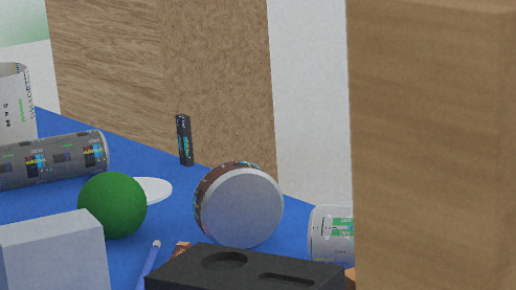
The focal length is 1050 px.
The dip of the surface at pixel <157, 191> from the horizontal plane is 0 deg.
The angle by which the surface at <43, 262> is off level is 90 deg.
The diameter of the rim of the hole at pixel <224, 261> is 0.037 m.
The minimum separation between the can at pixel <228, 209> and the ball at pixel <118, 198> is 0.061 m.
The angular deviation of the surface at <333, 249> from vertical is 9 deg.
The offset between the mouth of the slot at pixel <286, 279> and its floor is 0.004 m.
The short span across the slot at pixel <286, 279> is 0.014 m.
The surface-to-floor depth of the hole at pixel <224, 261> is 0.008 m.
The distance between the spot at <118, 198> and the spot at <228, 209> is 0.115 m.
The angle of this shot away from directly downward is 73 deg.
